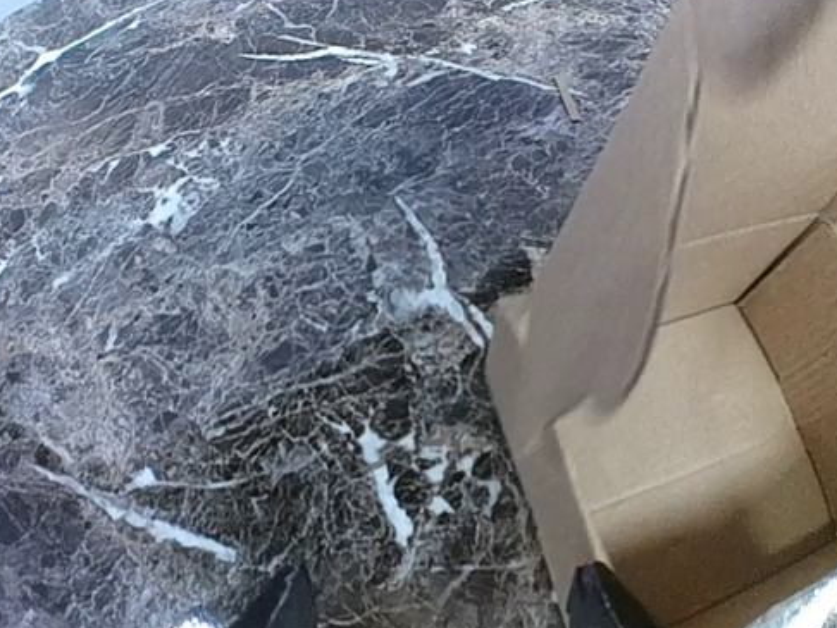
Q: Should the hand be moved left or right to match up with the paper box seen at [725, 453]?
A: right
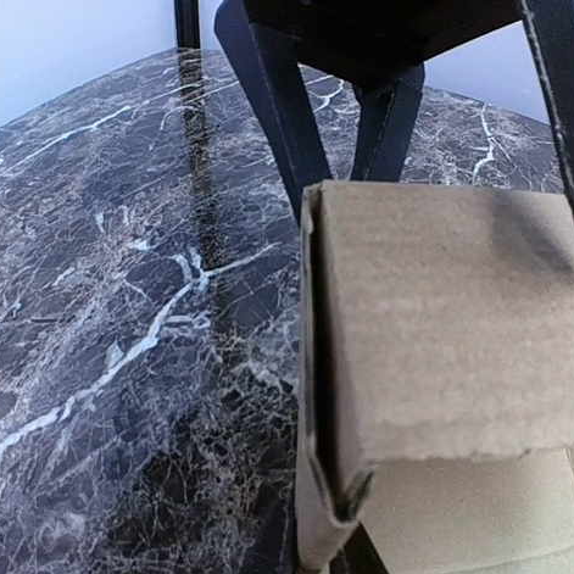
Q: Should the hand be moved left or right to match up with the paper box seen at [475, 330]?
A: right
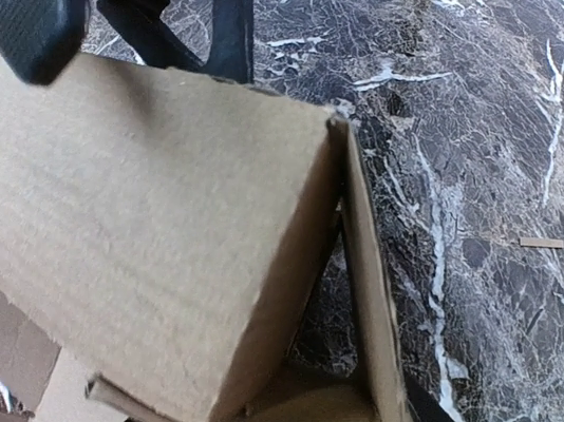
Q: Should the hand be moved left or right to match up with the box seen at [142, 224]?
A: left
